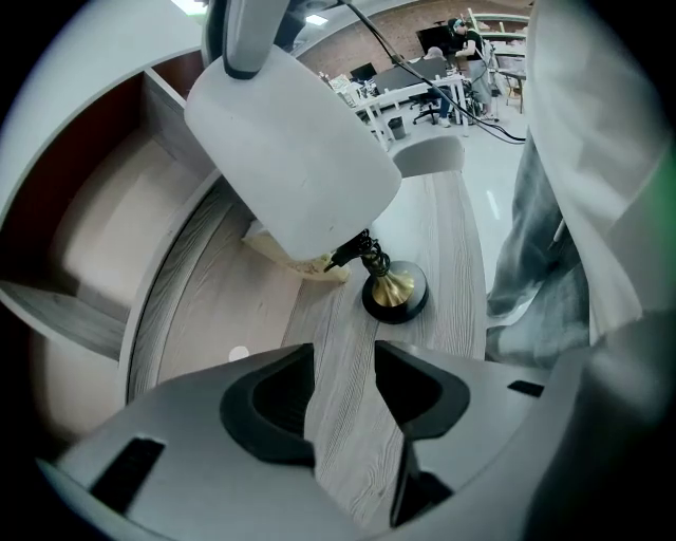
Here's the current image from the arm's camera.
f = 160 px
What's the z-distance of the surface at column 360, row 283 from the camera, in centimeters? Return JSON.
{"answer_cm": 38.7}
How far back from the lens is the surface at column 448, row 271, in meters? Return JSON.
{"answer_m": 0.298}
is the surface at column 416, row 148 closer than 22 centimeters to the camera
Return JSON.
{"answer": false}
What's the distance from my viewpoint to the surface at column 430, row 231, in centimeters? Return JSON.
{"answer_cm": 36.0}
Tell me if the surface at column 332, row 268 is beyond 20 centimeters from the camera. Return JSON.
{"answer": true}
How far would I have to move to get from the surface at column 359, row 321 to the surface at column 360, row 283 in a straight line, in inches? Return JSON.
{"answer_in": 3.7}
